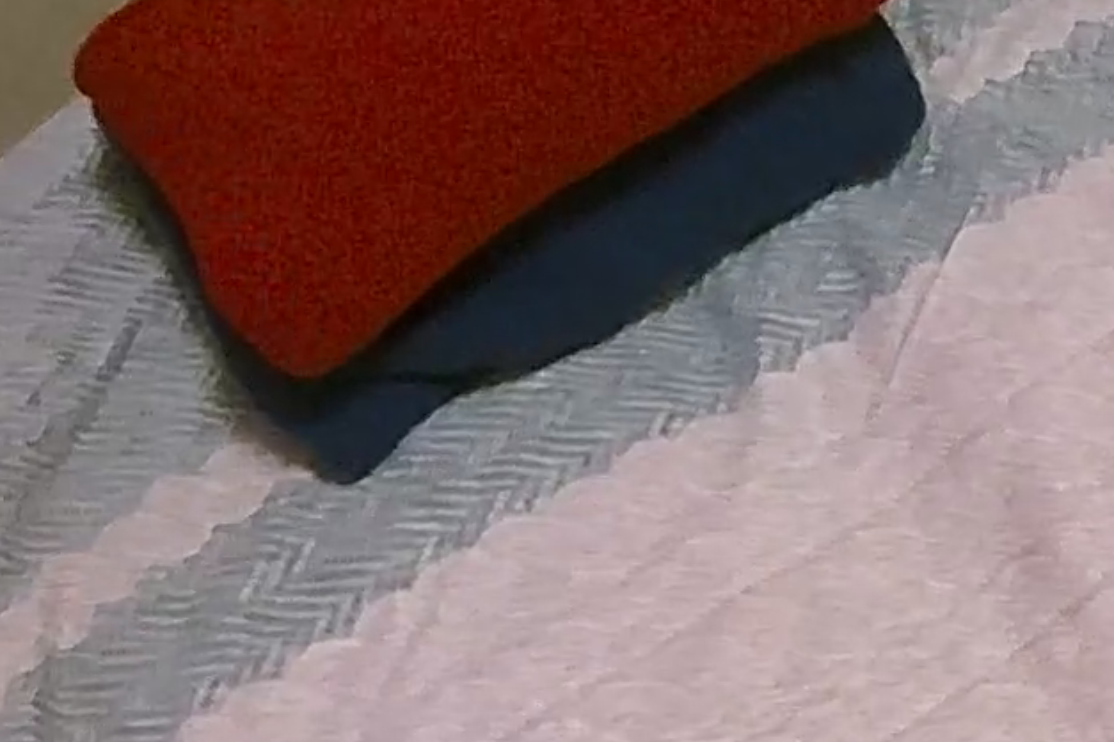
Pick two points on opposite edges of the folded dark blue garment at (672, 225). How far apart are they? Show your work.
Physical span: about 28.9 cm
Endpoints: (257, 405), (924, 116)
Span in the image = sqrt((924 - 257)^2 + (405 - 116)^2) = 727 px
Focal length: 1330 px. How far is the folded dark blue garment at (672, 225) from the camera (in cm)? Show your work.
Distance from the camera = focal length * physical span / span in the image = 1330 * 28.9 / 727 = 52.9 cm
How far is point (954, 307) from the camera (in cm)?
49.9
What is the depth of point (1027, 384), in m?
0.481
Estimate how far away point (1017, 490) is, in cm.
46.7
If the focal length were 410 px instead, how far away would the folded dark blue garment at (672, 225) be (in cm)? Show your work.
Distance from the camera = focal length * physical span / span in the image = 410 * 28.9 / 727 = 16.3 cm
